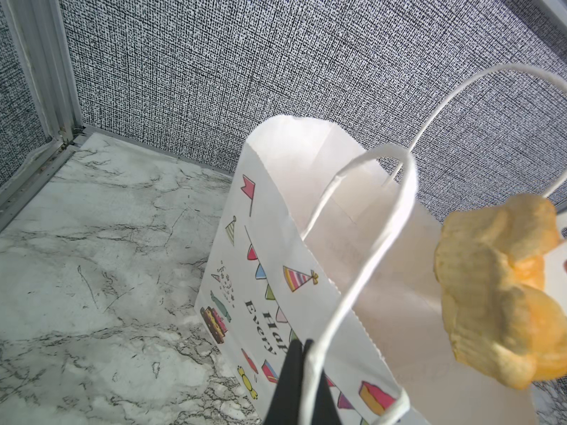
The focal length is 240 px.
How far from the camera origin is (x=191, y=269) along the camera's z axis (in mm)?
351

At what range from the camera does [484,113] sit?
44.9 cm

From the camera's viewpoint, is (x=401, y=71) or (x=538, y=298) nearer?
(x=538, y=298)

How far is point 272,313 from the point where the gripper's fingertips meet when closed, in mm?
60

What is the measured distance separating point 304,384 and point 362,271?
0.117ft

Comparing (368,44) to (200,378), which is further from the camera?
(368,44)

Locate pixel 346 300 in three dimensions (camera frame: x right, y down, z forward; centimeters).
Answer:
(2.1, 2.7, 7.7)

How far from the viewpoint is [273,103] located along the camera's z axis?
17.21 inches

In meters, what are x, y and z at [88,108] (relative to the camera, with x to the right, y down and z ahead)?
(-0.341, -0.171, 0.438)

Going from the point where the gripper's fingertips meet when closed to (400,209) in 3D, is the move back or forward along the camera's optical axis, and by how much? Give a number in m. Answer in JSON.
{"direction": "back", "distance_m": 0.017}

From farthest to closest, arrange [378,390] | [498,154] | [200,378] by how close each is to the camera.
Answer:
[498,154], [200,378], [378,390]

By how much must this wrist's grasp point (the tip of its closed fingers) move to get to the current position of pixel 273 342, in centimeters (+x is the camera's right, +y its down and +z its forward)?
(-1.1, 3.3, 7.0)

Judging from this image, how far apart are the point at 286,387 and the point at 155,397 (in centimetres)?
27.1

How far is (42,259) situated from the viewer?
11.60 inches

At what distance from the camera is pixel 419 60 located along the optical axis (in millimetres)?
388

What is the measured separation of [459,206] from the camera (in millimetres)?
621

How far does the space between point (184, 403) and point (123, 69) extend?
1.495 ft

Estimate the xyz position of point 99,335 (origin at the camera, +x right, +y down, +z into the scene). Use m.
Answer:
(-0.199, 0.125, 0.273)

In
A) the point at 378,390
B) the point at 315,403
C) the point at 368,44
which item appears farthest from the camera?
the point at 368,44

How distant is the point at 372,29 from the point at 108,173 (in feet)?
1.517

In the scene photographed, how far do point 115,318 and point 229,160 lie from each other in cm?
32.5

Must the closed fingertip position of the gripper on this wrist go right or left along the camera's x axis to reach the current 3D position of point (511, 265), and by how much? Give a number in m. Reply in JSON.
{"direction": "right", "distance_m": 0.100}

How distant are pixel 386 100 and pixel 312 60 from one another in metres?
0.156

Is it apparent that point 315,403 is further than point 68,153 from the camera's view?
No

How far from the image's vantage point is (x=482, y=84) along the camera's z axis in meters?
0.411

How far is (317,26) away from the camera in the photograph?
14.07 inches

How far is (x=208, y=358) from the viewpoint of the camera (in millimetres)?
297
